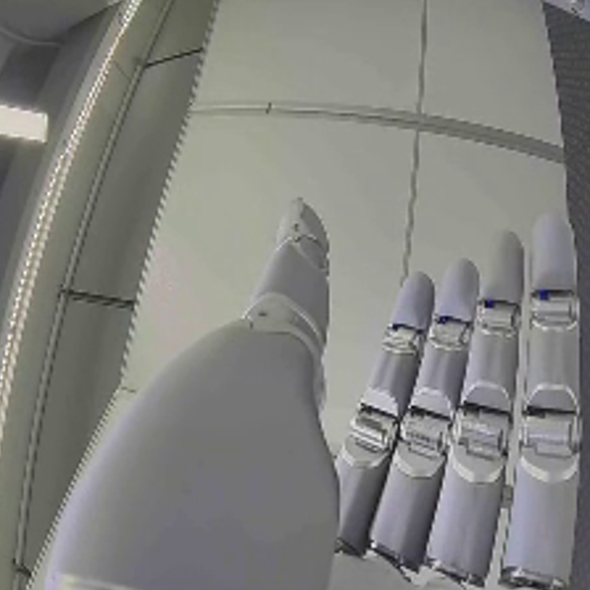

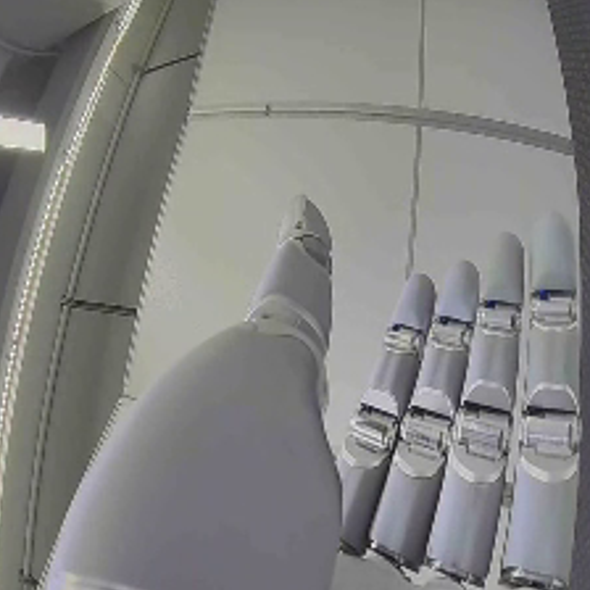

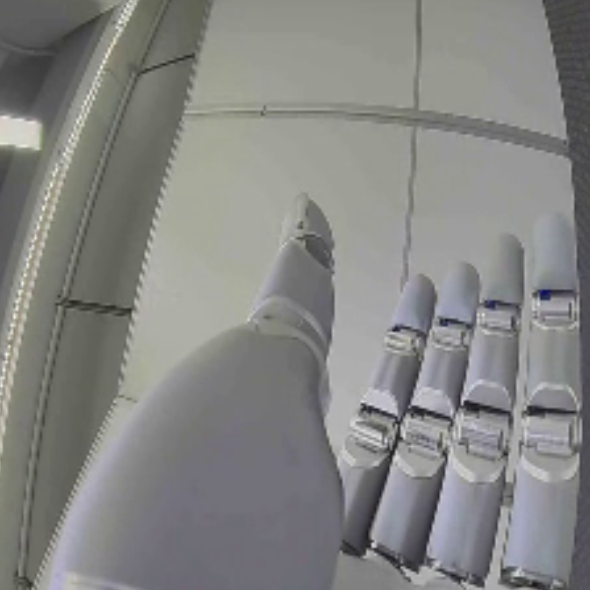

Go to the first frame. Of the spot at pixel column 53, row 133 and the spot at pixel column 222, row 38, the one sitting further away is the spot at pixel column 53, row 133.
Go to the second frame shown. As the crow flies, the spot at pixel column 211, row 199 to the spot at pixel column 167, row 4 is 1.87 m.
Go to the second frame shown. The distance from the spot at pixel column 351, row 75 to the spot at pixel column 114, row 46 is 1.66 m.
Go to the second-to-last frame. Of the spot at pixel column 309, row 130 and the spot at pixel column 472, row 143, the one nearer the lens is the spot at pixel column 472, row 143.
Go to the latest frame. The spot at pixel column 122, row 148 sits 2.15 m from the camera.
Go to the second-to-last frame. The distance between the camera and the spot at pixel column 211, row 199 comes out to 1.28 m.
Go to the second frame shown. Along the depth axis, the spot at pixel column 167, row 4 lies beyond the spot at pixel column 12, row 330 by 0.70 m.
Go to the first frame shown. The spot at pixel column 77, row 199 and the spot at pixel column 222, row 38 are 1.35 m apart.
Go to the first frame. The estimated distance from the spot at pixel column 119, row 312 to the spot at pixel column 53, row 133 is 0.92 m.
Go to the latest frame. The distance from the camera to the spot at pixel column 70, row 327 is 2.00 m.
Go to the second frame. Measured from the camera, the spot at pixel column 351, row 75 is 1.18 m away.
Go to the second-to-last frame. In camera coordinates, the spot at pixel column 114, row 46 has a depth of 1.93 m.
